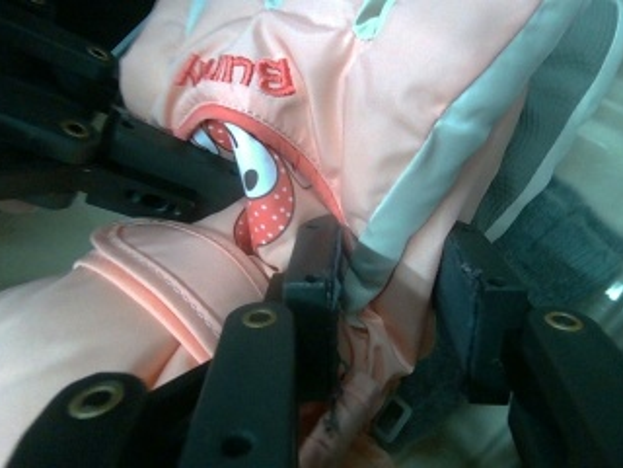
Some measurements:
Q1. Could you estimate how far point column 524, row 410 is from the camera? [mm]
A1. 64 millimetres

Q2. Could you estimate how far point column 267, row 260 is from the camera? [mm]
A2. 97 millimetres

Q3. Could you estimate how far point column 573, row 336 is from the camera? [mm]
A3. 62 millimetres

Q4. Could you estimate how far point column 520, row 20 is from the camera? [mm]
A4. 63 millimetres

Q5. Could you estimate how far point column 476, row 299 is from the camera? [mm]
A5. 72 millimetres

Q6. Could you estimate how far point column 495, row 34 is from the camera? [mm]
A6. 65 millimetres

